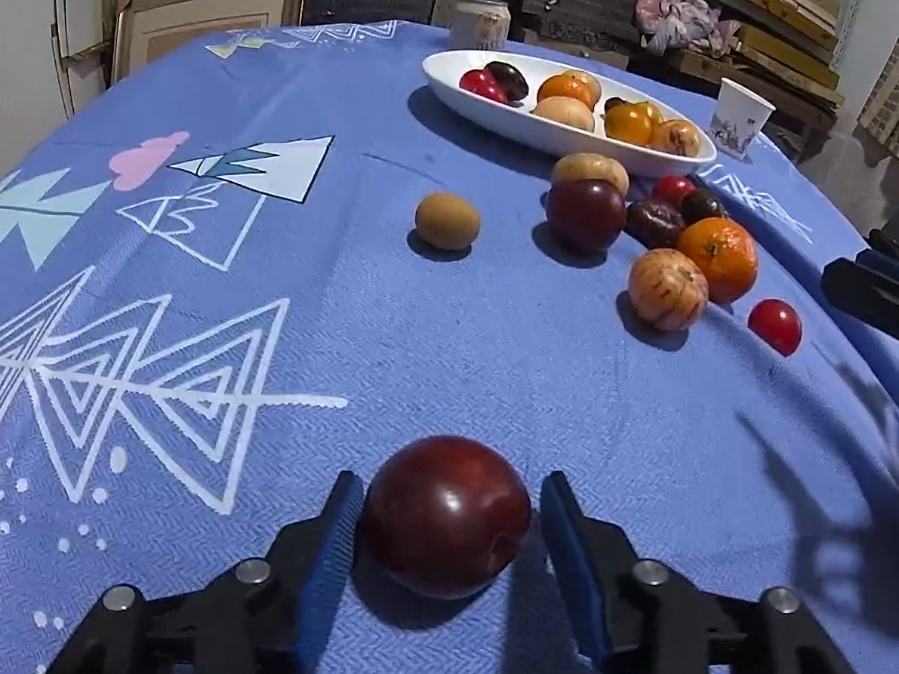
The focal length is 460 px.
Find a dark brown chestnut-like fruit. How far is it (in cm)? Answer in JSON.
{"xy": [585, 211], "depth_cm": 20.1}
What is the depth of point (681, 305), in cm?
17.6
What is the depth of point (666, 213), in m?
0.23
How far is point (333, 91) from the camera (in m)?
0.34
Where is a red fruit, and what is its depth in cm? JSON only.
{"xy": [447, 514], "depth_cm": 9.4}
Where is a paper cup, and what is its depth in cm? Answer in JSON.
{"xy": [740, 115], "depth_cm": 38.8}
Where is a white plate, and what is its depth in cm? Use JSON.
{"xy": [514, 122], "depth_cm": 25.9}
